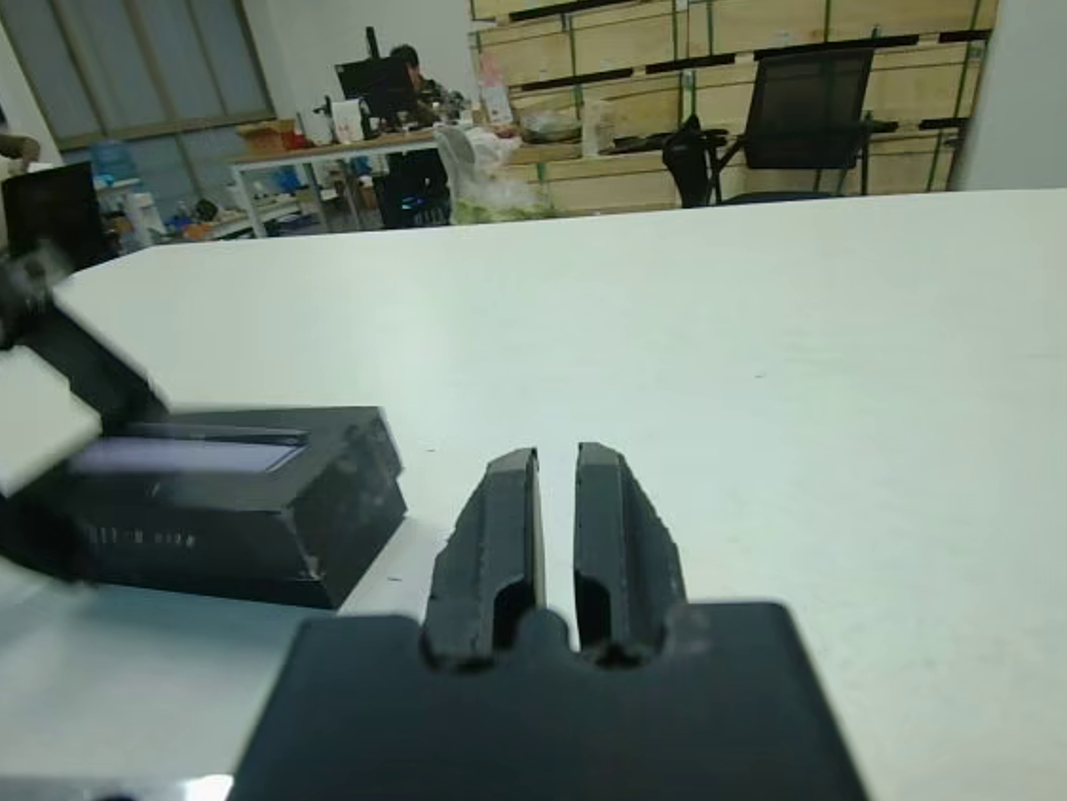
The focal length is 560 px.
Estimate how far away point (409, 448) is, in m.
0.244
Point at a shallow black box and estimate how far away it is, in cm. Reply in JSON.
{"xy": [287, 532], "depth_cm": 15.0}
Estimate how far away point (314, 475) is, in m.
0.157
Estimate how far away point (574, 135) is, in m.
2.725
